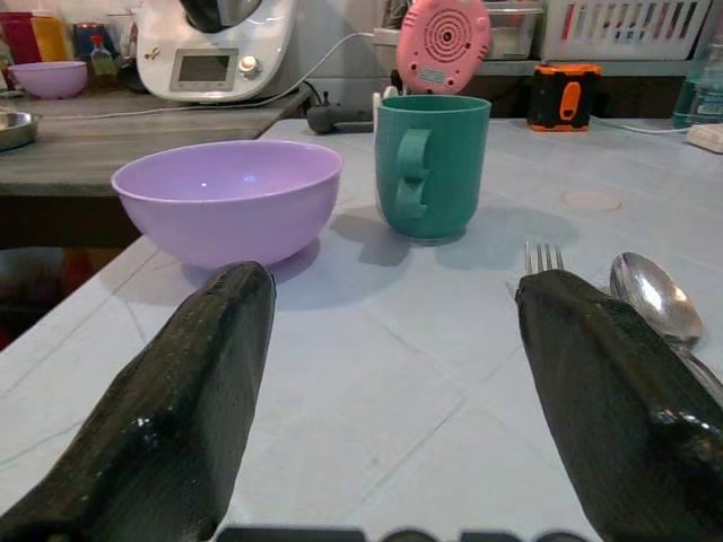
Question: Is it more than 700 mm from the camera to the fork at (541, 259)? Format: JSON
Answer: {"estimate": false}

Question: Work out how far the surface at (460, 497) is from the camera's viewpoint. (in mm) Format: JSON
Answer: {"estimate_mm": 160}

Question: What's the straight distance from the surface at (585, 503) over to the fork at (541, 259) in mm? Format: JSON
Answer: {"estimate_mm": 259}

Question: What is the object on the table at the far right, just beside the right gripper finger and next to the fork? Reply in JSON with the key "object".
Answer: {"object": "spoon"}

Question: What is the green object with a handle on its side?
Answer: It is a mug.

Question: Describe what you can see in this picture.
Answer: Two dark gripper fingers reach over a pale tabletop holding a bowl, a mug, a fork and a spoon, with kitchen items and an appliance in the background.

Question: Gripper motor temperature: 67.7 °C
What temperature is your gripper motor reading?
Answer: 67.7 °C

